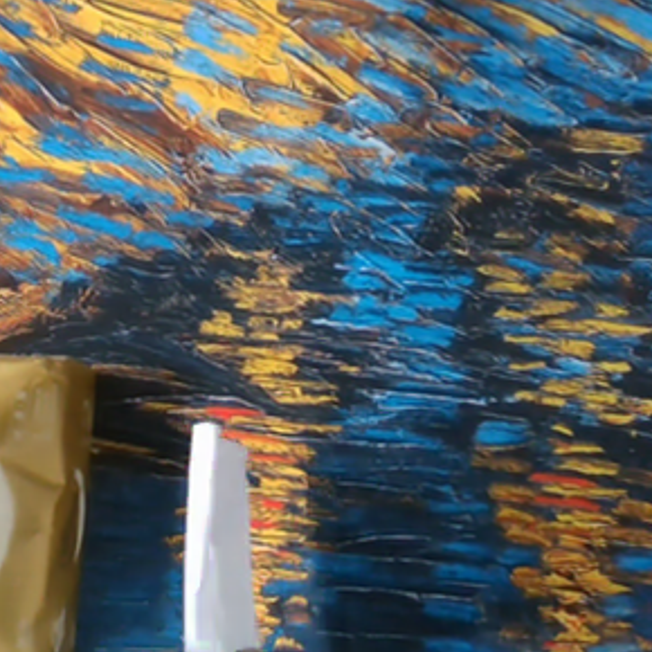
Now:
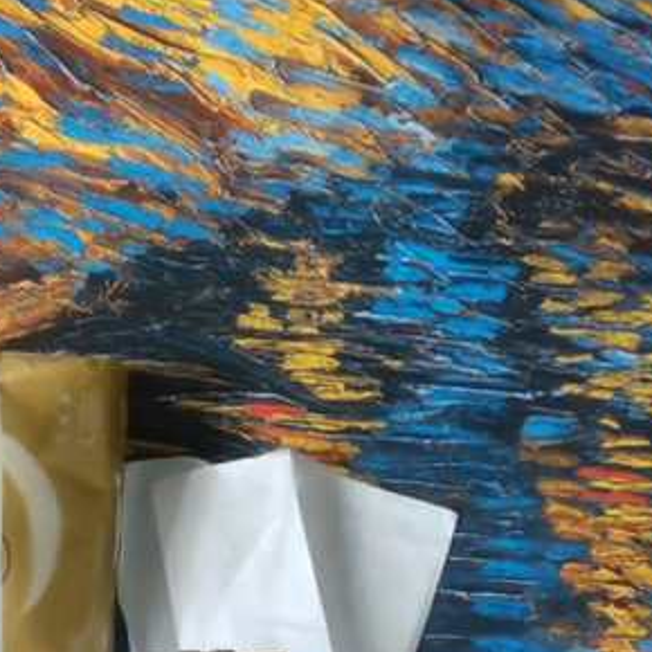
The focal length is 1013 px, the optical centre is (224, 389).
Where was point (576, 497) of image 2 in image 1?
[527, 502]
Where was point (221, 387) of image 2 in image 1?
[184, 390]
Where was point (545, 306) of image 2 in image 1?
[499, 315]
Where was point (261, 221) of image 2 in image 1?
[226, 232]
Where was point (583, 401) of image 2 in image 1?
[536, 407]
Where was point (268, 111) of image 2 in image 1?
[235, 128]
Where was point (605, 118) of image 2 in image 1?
[562, 131]
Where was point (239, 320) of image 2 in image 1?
[202, 326]
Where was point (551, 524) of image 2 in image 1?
[503, 529]
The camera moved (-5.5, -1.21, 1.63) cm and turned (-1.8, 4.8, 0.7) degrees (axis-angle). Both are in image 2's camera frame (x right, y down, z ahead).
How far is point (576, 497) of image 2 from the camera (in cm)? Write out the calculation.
Match in image 1: (527, 502)
Lens distortion: small
Corrected for the turn = (527, 502) rotated by (1.8, -4.8, -0.7) degrees = (437, 465)
Shift in x = 437 - 576 = -139 px
Pixels from centre = 437 - 224 = 213 px
Depth = (focal length * move right - pixels from centre * move ahead) / shift = (1013 * (-5.5) - 213 * 1.63) / (-139) = (-5571.5 - 347.19) / (-139) = -5918.69 / (-139) = 42.6 cm
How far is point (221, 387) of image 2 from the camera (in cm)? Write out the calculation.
Match in image 1: (184, 390)
Lens distortion: small
Corrected for the turn = (184, 390) rotated by (1.8, -4.8, -0.7) degrees = (98, 359)
Shift in x = 98 - 221 = -123 px
Pixels from centre = 98 - 224 = -126 px
Depth = (focal length * move right - pixels from centre * move ahead) / shift = (1013 * (-5.5) - (-126) * 1.63) / (-123) = (-5571.5 - (-205.38)) / (-123) = -5366.12 / (-123) = 43.6 cm
